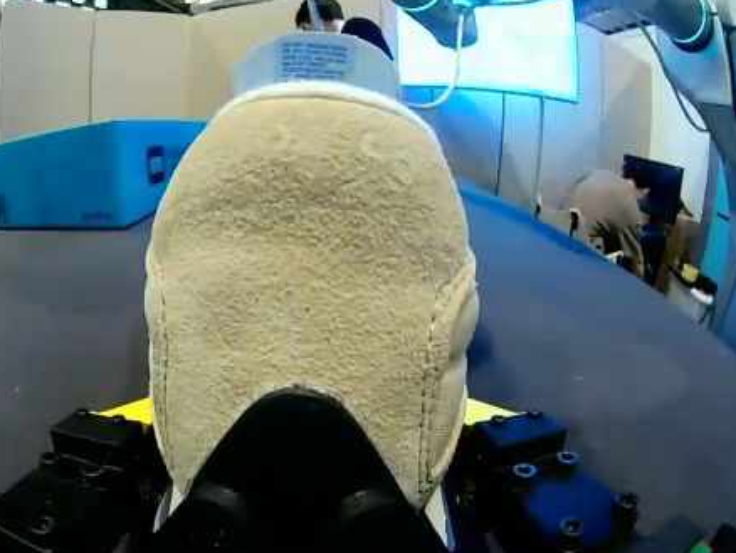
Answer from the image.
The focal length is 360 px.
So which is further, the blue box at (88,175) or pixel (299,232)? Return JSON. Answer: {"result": "blue box at (88,175)"}
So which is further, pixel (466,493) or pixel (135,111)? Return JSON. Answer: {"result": "pixel (135,111)"}
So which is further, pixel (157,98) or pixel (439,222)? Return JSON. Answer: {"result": "pixel (157,98)"}
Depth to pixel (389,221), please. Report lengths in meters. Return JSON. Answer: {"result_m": 0.072}
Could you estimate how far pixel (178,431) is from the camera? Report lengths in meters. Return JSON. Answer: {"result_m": 0.065}
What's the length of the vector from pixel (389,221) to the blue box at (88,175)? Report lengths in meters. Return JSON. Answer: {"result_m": 0.447}
